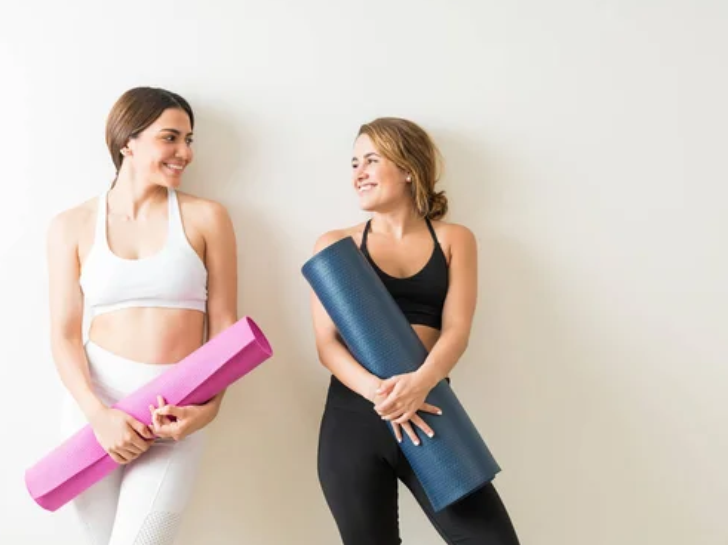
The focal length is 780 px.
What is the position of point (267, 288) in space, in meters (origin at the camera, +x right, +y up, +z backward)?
(-0.26, -0.04, -2.13)

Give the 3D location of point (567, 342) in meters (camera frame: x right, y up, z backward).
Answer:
(0.58, -0.20, -2.22)

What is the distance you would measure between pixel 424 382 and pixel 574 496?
80cm

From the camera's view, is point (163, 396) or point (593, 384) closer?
point (163, 396)

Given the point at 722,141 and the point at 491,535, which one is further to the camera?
the point at 722,141

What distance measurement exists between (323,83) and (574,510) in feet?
4.57

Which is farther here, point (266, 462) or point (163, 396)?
point (266, 462)

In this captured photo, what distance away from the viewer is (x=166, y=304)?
187cm

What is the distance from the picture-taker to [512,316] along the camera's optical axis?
220cm

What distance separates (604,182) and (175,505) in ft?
4.73

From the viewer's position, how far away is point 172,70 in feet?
6.86

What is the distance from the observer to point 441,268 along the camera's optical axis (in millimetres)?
1936

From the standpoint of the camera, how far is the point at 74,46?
2064 millimetres

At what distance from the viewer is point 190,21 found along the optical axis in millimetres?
2094

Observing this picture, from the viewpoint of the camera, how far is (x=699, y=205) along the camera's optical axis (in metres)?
2.27

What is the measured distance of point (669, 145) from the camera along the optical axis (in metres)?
2.26

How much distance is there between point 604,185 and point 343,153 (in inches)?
29.6

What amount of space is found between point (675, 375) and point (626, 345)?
0.17 m

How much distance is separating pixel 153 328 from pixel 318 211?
0.56 m

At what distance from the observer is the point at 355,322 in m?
1.71

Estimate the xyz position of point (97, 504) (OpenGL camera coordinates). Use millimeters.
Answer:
(-624, -543, -1822)
